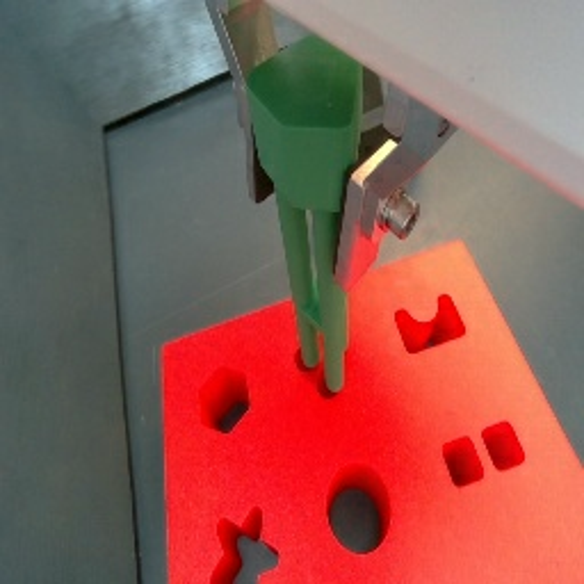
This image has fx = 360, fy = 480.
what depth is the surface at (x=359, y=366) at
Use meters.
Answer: 0.233m.
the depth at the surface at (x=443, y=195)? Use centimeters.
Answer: 35.4cm.
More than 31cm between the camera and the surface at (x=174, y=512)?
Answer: No.
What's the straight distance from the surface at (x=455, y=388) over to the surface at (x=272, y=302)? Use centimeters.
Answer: 16.0cm.
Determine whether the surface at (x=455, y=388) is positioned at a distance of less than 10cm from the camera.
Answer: No.
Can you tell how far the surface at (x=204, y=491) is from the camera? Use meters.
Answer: 0.210m.
